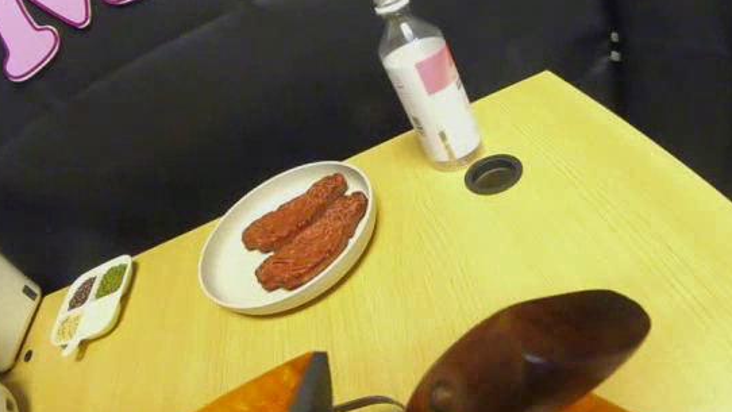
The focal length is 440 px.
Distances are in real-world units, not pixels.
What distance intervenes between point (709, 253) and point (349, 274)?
28.2 centimetres

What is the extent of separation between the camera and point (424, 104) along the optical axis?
36.7cm

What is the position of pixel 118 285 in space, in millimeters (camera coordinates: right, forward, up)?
(-329, 501, -127)

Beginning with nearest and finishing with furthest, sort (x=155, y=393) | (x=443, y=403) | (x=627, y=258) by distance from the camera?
(x=443, y=403)
(x=627, y=258)
(x=155, y=393)

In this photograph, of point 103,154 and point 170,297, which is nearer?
point 170,297

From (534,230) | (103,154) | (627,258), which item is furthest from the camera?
(103,154)

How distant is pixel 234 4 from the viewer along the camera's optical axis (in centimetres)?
49.4

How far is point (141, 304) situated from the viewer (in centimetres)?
47.5

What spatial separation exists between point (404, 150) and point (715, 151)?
528 mm

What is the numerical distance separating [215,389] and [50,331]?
39.1 centimetres

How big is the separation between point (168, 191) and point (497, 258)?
517 millimetres

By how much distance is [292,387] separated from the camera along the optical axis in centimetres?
12.0

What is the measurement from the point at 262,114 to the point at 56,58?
33.5 centimetres

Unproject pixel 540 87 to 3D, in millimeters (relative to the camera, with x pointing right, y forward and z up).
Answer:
(202, 454, 153)

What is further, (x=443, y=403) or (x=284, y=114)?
(x=284, y=114)

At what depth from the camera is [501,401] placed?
7.8cm

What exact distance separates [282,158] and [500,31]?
401mm

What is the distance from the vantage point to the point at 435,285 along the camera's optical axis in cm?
31.8

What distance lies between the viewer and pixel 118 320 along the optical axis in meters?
0.466

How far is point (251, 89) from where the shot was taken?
56.7 cm

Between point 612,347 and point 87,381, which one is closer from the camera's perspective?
point 612,347

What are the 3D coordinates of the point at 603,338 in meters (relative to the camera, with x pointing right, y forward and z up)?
(0.044, 0.070, -0.030)

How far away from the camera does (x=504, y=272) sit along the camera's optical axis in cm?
29.6
